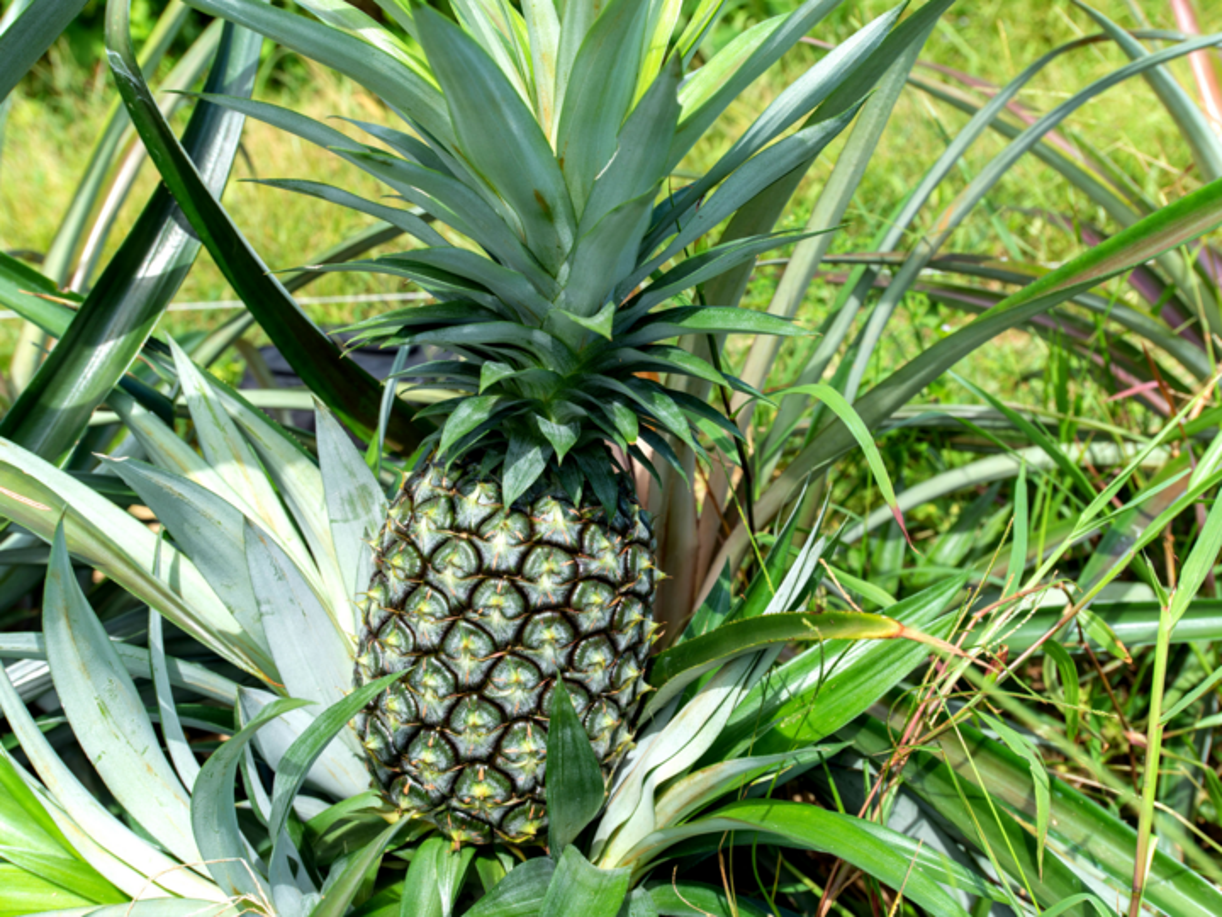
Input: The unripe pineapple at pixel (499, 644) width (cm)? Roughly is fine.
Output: 13 cm wide.
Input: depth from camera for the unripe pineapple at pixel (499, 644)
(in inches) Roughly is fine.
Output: I'd estimate 18 in.
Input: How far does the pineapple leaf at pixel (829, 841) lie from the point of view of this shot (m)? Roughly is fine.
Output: Close to 0.42 m.
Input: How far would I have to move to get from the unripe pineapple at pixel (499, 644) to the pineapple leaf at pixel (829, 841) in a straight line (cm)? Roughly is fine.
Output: Looks like 16 cm.
